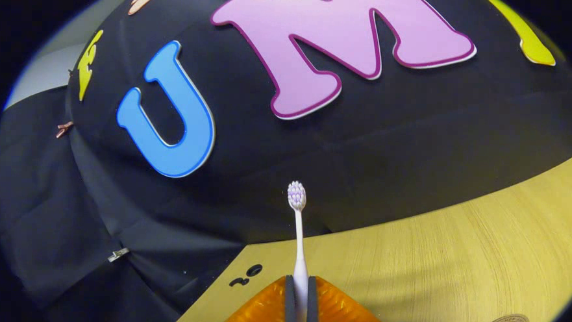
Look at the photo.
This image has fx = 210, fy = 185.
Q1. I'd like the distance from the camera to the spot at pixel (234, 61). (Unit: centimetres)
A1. Approx. 31.2 cm.

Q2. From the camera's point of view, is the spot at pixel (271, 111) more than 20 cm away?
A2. Yes.

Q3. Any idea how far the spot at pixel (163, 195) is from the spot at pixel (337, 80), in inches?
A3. Approx. 22.4 in.

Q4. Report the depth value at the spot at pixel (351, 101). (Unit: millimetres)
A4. Approx. 303 mm.

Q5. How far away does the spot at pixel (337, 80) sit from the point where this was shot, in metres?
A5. Approx. 0.289 m.

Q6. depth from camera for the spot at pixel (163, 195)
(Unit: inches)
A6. Approx. 21.5 in.

